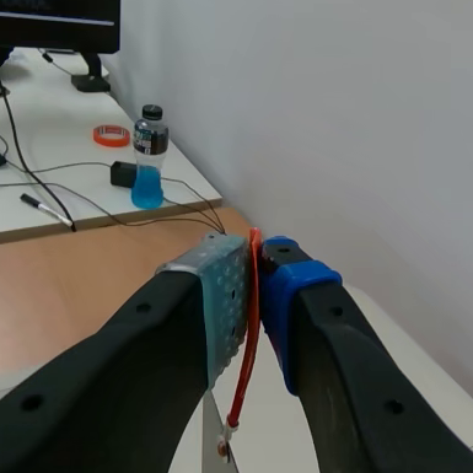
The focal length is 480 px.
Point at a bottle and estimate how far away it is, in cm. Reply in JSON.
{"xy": [150, 135], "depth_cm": 95.1}
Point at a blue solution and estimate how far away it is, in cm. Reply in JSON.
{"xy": [148, 188], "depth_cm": 103.8}
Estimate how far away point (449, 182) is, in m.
0.664
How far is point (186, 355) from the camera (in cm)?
9.5
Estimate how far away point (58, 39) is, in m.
1.200
